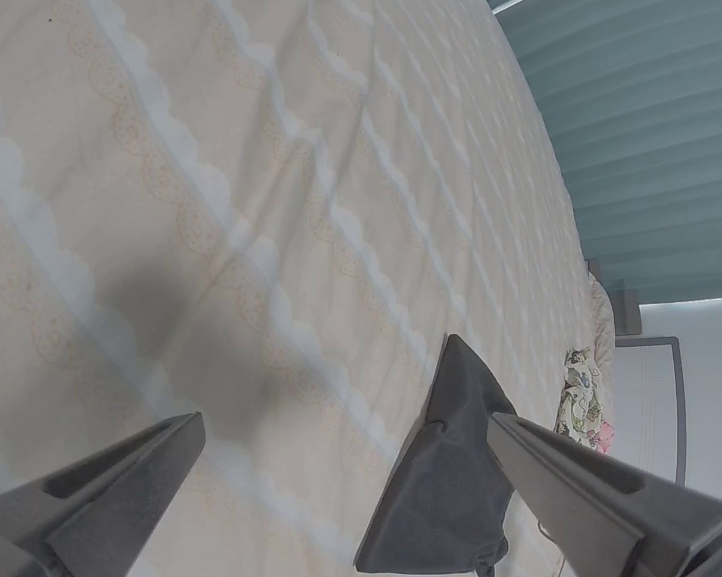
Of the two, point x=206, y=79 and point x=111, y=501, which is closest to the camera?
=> Point x=111, y=501 is nearer the lens.
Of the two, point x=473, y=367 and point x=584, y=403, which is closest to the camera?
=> Point x=473, y=367 is nearer the lens.
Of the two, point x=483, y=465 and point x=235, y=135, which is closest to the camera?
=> Point x=235, y=135 is nearer the lens.
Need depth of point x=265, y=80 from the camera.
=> 0.157m or so.
